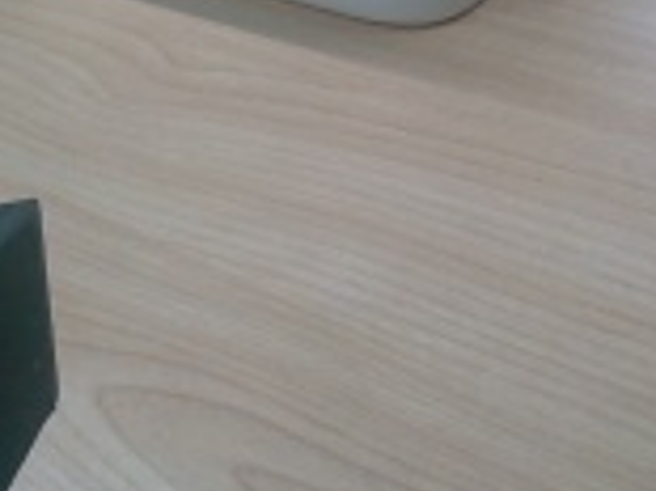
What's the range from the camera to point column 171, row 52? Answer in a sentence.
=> Point column 171, row 52 is at a depth of 320 millimeters.
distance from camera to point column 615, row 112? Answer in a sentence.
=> Relative to the camera, point column 615, row 112 sits at a depth of 274 millimeters.
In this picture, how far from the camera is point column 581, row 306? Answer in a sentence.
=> The camera is separated from point column 581, row 306 by 214 millimeters.
